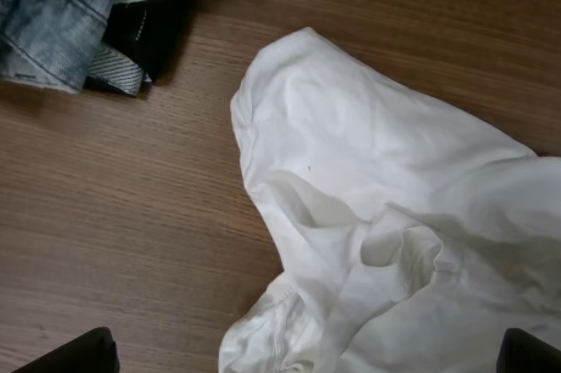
If one arm comes in from the left edge of the photo and another from the right, which arm is nearer to the white garment near [454, 238], right or left? Answer: right
On which side should I place a label so it stays clear of the white garment near [454, 238], right or left? Answer: left
